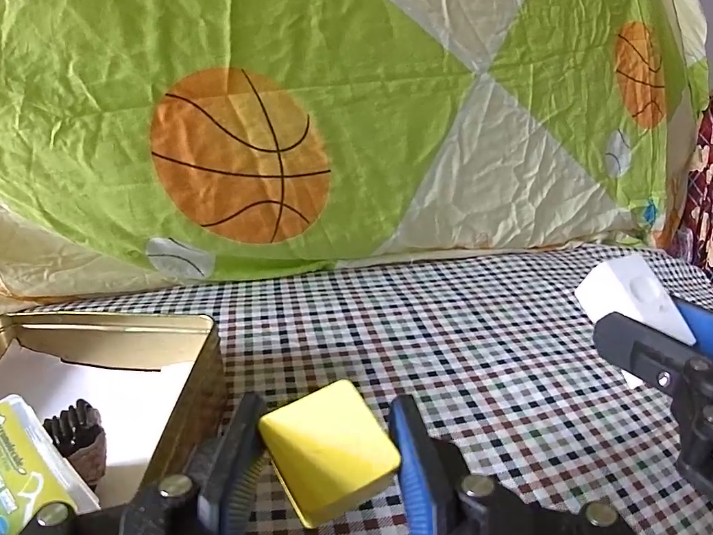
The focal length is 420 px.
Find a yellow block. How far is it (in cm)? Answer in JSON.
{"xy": [332, 455], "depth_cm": 9.8}
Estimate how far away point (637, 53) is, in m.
0.380
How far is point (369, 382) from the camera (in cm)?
27.5
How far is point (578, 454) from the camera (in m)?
0.200
